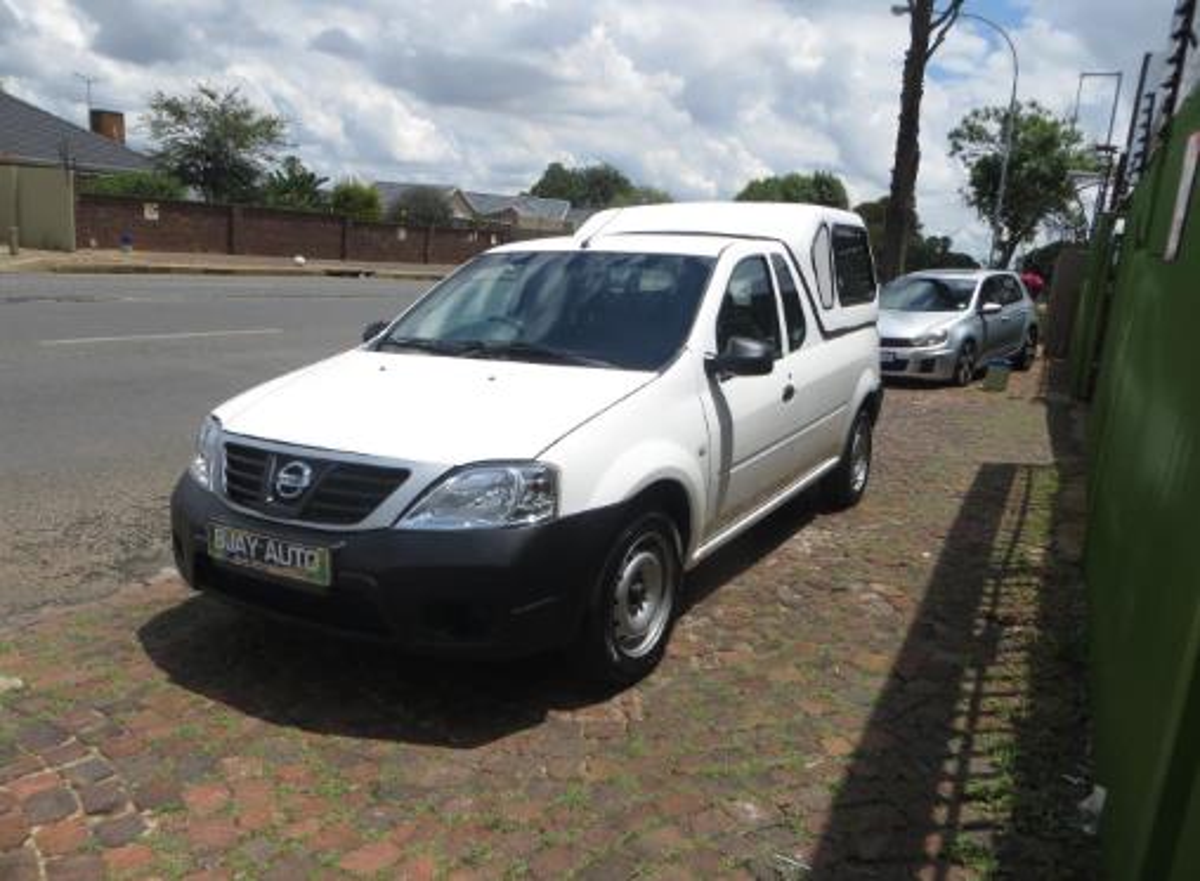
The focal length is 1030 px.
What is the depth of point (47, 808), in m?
3.131
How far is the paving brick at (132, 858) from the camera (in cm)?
291.2
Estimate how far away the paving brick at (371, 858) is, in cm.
296.4
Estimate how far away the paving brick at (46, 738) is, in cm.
352.3
